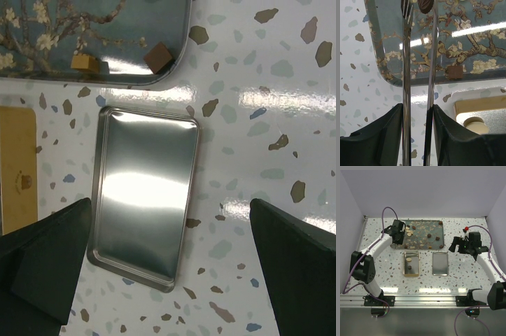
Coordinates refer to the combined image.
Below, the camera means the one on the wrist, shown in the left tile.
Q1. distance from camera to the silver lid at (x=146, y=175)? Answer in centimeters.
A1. 30.5 cm

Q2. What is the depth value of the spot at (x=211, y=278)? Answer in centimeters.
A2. 29.1 cm

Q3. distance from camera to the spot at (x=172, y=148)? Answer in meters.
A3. 0.289 m

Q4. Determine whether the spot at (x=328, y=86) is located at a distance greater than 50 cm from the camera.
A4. no

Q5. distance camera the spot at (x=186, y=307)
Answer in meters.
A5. 0.306 m

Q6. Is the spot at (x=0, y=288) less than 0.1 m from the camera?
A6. yes

